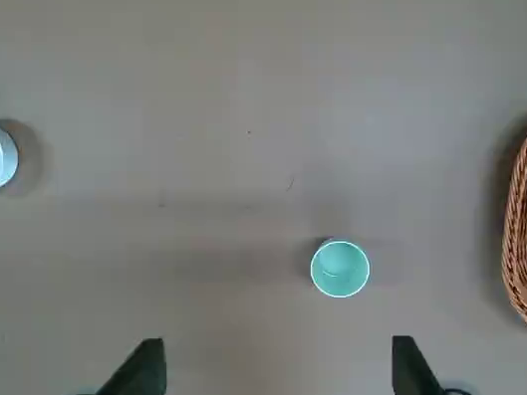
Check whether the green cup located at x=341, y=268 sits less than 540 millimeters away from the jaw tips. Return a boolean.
true
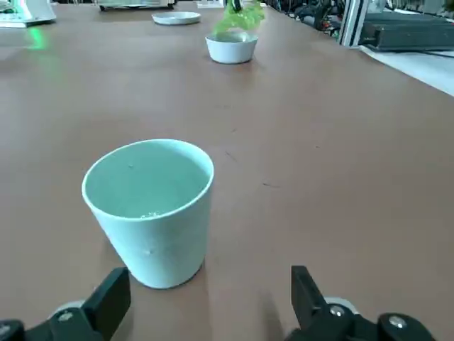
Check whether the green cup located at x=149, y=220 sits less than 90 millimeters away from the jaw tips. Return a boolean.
true
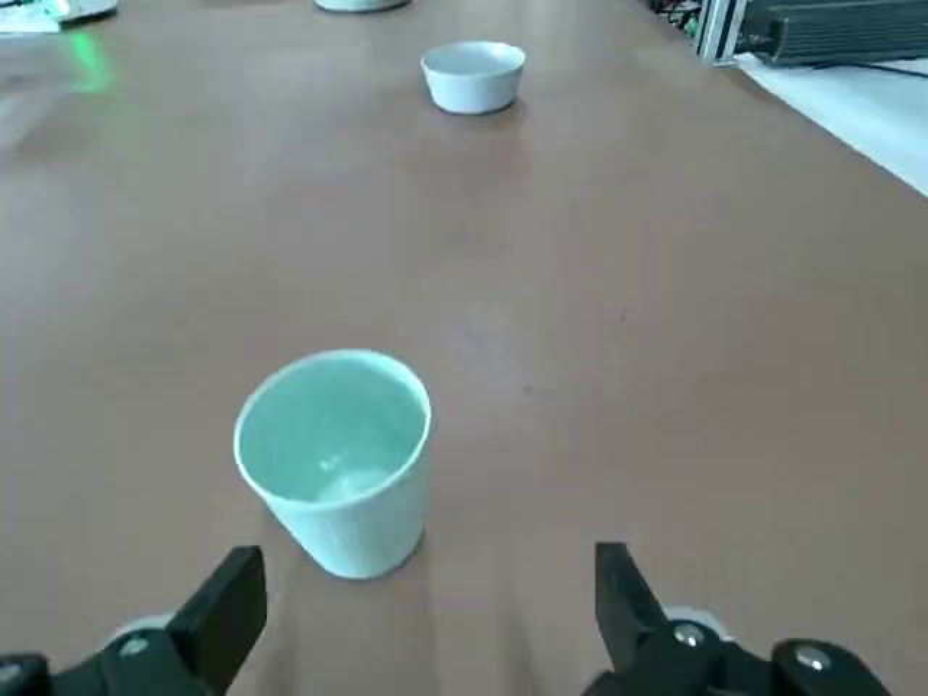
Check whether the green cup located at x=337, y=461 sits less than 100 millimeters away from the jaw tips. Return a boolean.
false
